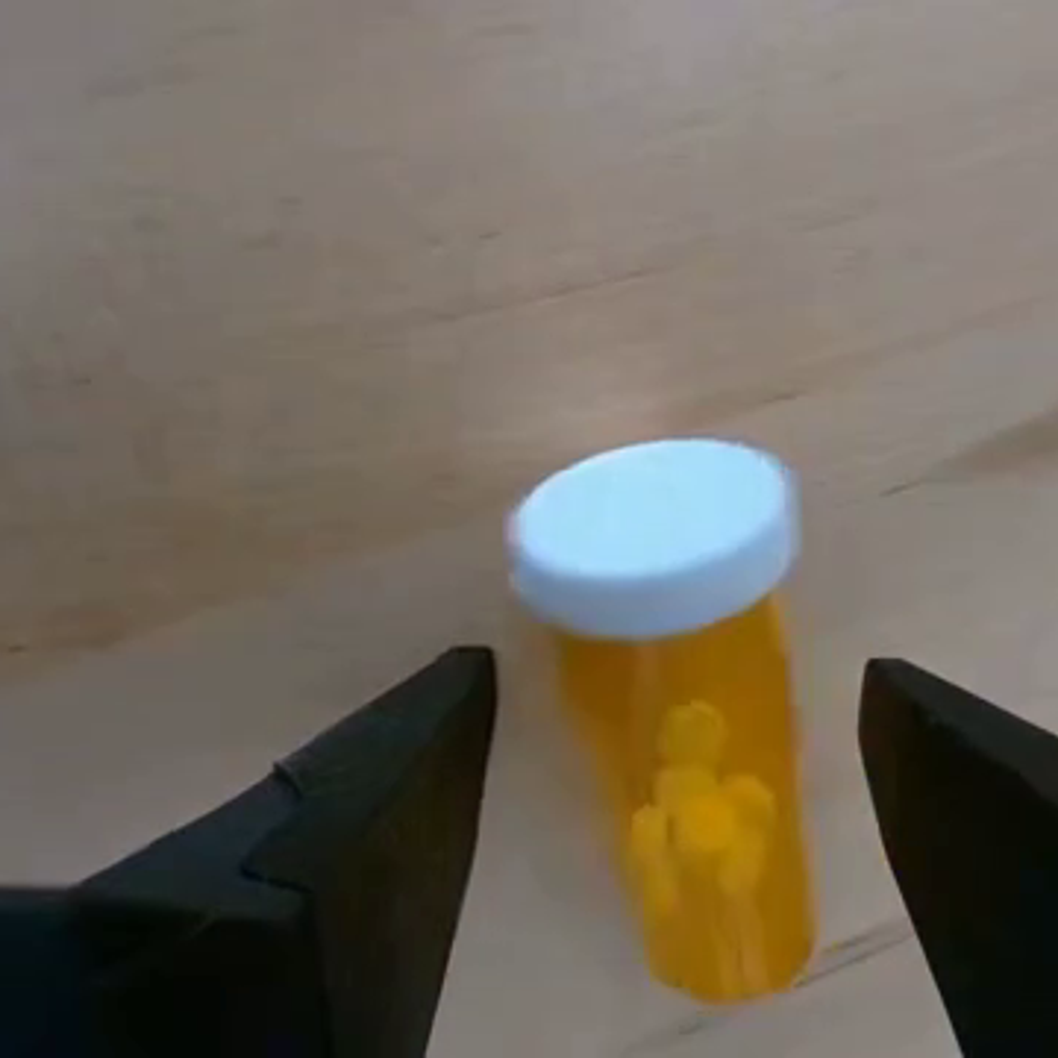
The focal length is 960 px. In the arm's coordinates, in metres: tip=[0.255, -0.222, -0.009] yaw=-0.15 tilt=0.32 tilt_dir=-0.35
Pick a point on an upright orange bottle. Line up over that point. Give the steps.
Upright orange bottle: at (680, 733)
Where the gripper would land: (690, 703)
Error right in the picture: about -0.003 m
Error up in the picture: about -0.001 m
Picture right, in the arm's axes = (cos(yaw), sin(yaw)) = (cos(-0.15), sin(-0.15)) = (0.989, -0.149)
Picture up, in the arm's axes = (-sin(yaw), cos(yaw)) = (0.149, 0.989)
Move = error right * picture right + error up * picture up = -0.003 * (0.989, -0.149) + (-0.001) * (0.149, 0.989) = (-0.003, -0.001) m
New position = tip + move = (0.255, -0.222) + (-0.003, -0.001) = (0.252, -0.223) m
Length of the move = sqrt((-0.003)^2 + (-0.001)^2) = 0.003 m
Lined up before the move (within 0.02 m)? 0.003 < 0.02, so yes
